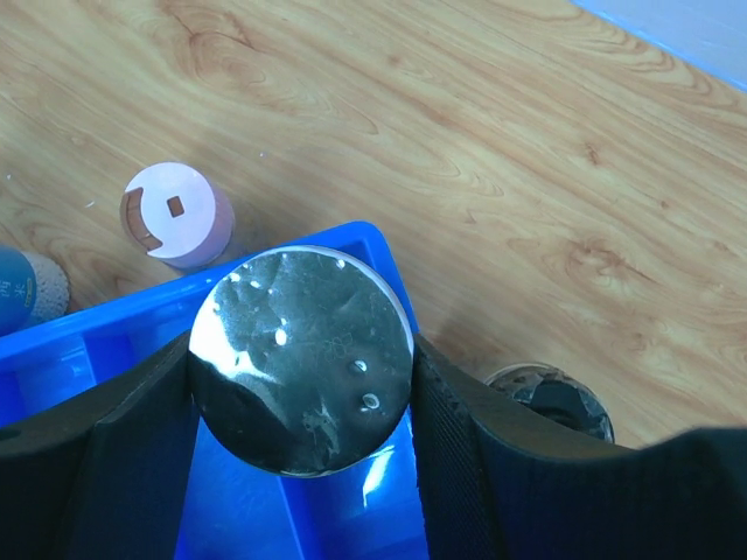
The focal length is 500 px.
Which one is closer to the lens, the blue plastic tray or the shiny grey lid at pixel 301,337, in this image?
The shiny grey lid
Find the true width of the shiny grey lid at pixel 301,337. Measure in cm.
Approx. 5.4 centimeters
